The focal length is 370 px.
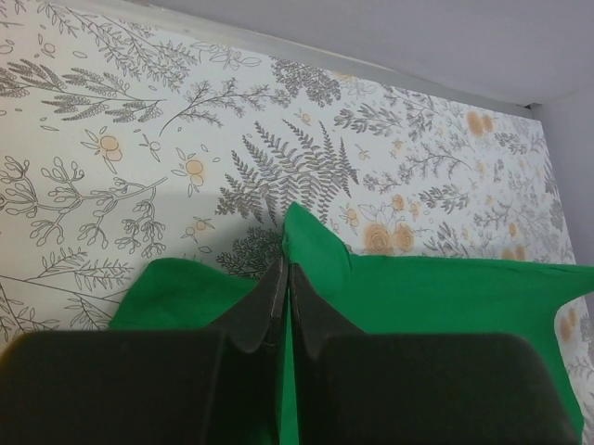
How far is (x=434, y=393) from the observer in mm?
31

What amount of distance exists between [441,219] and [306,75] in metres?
0.23

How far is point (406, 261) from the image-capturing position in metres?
0.37

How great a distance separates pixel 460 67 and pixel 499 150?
154 millimetres

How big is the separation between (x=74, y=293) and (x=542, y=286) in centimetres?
49.7

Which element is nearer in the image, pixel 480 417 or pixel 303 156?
pixel 480 417

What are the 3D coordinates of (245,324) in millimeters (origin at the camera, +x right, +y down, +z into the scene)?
(-10, 22, 83)

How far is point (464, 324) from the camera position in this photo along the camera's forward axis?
399 millimetres

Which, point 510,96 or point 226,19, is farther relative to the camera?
point 510,96

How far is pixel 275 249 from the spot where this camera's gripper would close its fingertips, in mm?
143

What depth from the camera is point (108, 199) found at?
0.749 feet

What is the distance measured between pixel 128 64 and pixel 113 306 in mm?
165

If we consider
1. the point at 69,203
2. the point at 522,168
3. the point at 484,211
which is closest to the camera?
the point at 69,203

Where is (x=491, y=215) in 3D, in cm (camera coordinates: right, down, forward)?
(27.8, -1.4, 49.9)

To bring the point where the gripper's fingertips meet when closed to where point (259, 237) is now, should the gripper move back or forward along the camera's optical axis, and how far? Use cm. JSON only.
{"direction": "forward", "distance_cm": 13.6}

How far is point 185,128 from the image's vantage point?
0.27 m

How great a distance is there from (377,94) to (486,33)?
0.14 metres

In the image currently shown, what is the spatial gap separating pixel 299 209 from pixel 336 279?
6.9cm

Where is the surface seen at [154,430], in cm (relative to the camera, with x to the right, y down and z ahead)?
(-1.1, 1.6, 2.9)

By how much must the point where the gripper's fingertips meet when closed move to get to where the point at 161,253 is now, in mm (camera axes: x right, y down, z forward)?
(-84, 0, 91)

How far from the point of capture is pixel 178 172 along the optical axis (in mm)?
258

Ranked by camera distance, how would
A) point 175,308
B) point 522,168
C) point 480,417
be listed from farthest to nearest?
1. point 522,168
2. point 175,308
3. point 480,417

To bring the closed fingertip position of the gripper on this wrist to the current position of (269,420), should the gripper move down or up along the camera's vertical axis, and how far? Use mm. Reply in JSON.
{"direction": "down", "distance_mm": 20}

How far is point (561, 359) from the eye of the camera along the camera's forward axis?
0.51 metres

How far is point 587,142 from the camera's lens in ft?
2.13

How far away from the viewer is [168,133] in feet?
0.85

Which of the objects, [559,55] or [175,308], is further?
[559,55]
